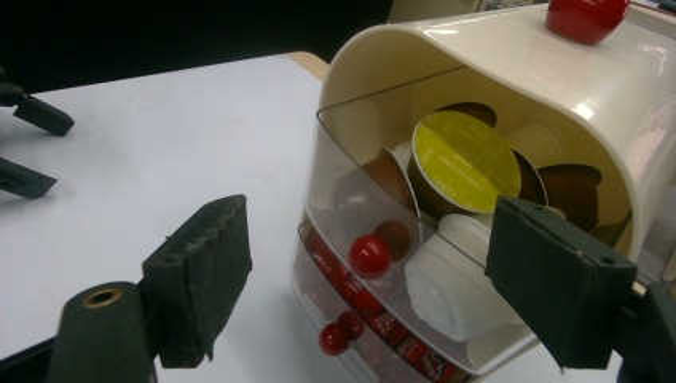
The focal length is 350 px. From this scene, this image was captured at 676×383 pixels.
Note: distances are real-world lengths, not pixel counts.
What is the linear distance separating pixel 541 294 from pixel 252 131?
1.204 feet

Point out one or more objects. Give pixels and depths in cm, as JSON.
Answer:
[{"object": "small red knob", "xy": [369, 256], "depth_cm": 13.2}]

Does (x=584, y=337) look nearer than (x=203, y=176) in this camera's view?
Yes

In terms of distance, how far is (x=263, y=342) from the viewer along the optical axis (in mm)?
237

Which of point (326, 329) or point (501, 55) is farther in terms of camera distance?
point (326, 329)

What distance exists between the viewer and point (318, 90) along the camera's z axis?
49.6 centimetres

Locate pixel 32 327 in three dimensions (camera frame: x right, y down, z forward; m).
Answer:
(-0.192, 0.086, 0.217)

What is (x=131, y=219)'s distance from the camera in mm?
287

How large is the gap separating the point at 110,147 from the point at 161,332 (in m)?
0.34

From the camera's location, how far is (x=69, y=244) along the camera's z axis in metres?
0.26

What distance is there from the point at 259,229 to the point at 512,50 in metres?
0.24

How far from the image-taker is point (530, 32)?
0.13 m

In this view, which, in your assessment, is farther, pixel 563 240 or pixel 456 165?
pixel 456 165

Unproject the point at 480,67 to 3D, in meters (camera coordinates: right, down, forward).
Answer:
(0.041, -0.035, 0.098)

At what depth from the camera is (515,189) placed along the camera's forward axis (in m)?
0.15

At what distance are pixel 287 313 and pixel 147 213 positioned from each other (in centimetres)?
15.0

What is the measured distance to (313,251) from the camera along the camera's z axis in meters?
0.19

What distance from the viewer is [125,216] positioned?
0.947 feet
